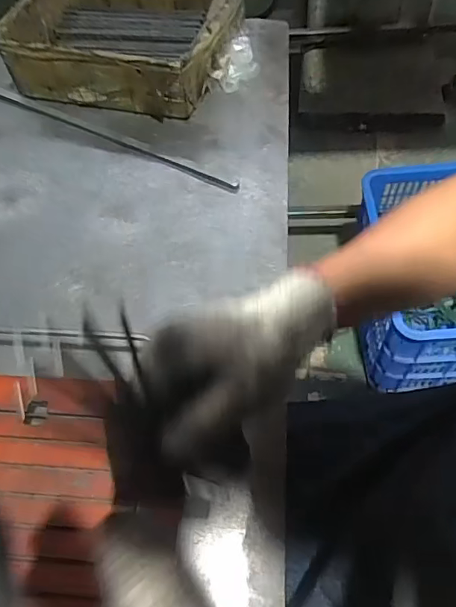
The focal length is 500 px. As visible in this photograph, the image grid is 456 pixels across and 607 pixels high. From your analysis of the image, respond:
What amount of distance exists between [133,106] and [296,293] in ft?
1.304

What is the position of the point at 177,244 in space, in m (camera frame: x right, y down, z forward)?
(-0.050, -0.059, 0.487)

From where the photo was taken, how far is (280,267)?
0.476 meters

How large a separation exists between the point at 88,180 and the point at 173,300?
0.186 meters

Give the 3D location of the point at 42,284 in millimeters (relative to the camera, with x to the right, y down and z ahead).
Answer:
(-177, -18, 472)

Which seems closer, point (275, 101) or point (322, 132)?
point (275, 101)

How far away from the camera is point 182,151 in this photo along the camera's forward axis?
541 millimetres

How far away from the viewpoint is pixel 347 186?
1.476 metres

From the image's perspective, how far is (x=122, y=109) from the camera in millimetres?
581

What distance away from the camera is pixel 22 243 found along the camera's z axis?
1.631ft

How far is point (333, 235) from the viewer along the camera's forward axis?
1326 mm

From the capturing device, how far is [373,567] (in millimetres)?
348

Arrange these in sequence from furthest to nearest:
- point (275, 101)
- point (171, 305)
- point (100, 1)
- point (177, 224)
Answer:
point (100, 1)
point (275, 101)
point (177, 224)
point (171, 305)

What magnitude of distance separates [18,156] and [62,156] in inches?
2.06

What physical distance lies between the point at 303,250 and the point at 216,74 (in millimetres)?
772

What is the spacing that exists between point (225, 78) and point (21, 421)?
443mm

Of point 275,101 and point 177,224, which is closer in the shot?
point 177,224

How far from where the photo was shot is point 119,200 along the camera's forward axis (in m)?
0.524

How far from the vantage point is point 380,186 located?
1.051 metres

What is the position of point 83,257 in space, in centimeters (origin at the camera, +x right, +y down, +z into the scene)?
(-14.2, -4.5, 48.3)

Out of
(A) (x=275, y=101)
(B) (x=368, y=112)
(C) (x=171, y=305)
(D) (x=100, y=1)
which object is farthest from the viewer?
(B) (x=368, y=112)

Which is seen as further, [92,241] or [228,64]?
[228,64]

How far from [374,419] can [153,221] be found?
0.956ft
